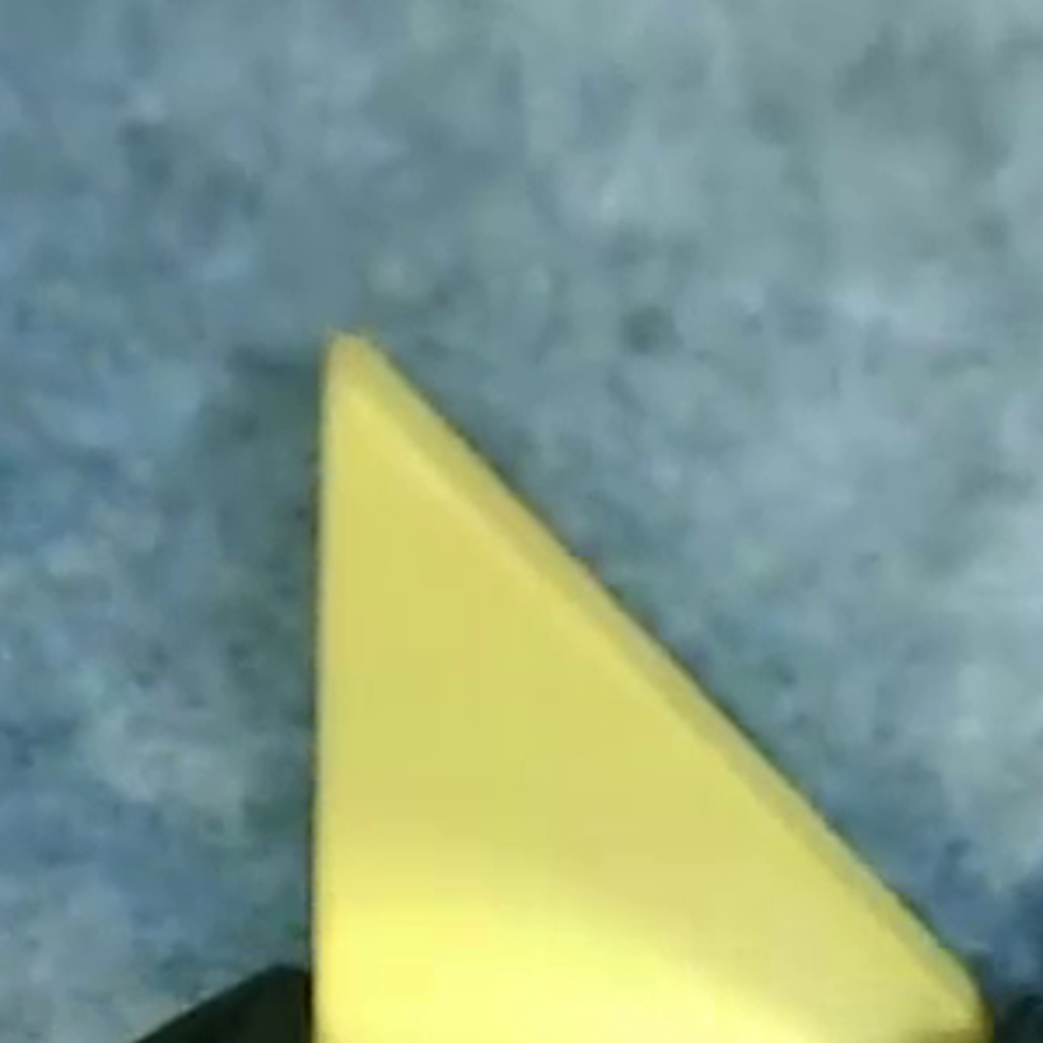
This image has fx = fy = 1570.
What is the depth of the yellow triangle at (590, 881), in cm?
10.6
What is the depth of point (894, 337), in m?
0.09
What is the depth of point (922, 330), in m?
0.09
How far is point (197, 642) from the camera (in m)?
0.10
